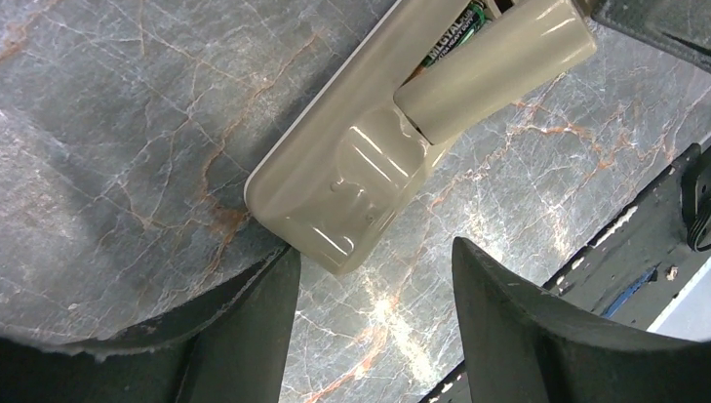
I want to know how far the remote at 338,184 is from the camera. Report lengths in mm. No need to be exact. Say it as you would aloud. one hundred thirty millimetres
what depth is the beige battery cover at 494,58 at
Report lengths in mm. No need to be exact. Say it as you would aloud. one hundred seventeen millimetres
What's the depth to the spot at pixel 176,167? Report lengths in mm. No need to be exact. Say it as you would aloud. one hundred twenty-nine millimetres
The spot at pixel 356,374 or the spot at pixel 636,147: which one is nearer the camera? the spot at pixel 356,374
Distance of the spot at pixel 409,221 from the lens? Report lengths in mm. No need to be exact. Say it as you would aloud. one hundred seventy-six millimetres
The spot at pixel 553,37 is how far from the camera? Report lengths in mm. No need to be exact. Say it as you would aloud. one hundred eight millimetres
